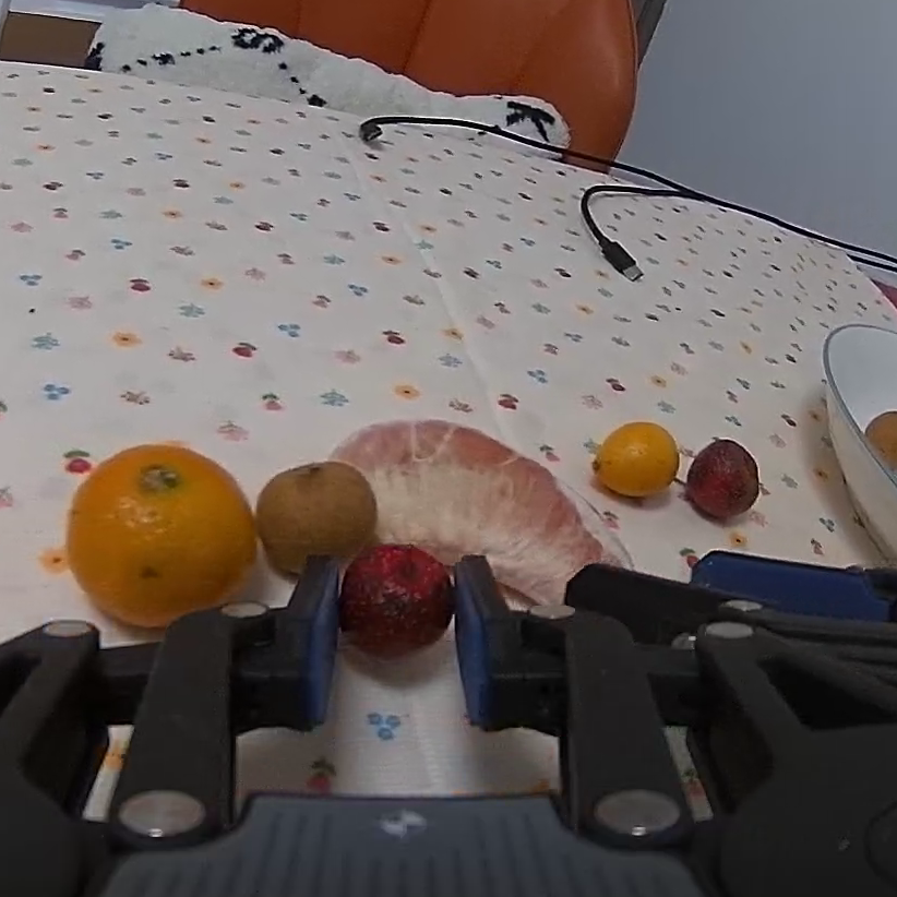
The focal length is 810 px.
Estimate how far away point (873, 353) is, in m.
0.342
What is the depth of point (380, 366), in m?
0.268
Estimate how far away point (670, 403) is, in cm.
30.7
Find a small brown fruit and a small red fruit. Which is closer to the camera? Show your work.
Small brown fruit: pixel (314, 509), depth ~ 17.8 cm
Small red fruit: pixel (394, 607), depth ~ 14.3 cm
Compare the depths: 14.3 < 17.8
Answer: small red fruit
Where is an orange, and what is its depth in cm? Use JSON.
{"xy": [164, 538], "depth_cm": 14.8}
